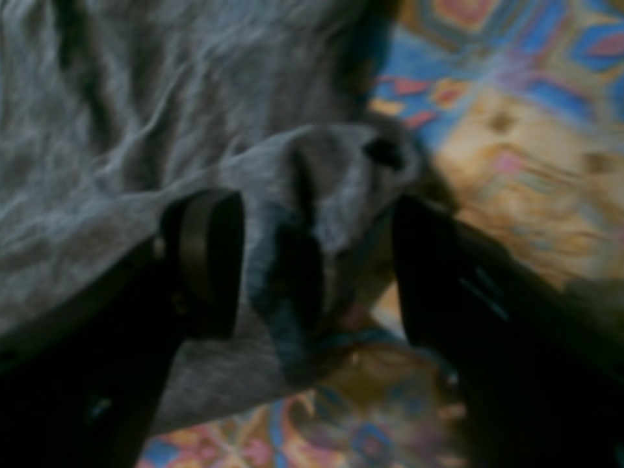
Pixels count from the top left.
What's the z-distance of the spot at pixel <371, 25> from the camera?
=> 148 millimetres
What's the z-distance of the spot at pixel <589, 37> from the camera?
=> 124 millimetres
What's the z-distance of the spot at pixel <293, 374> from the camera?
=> 136 millimetres
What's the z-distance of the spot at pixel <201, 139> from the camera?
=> 146 millimetres
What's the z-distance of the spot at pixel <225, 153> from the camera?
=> 142 millimetres
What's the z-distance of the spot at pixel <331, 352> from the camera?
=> 139 millimetres
